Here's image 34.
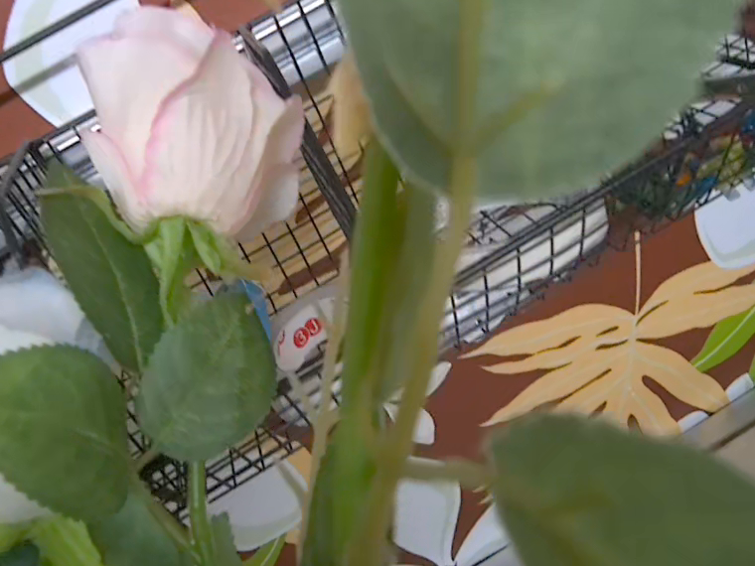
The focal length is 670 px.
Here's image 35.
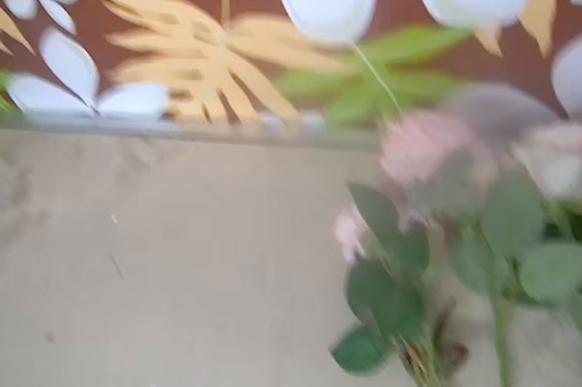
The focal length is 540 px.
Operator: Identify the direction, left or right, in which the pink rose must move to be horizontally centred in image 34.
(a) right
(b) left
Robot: a
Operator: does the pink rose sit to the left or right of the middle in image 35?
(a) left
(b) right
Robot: b
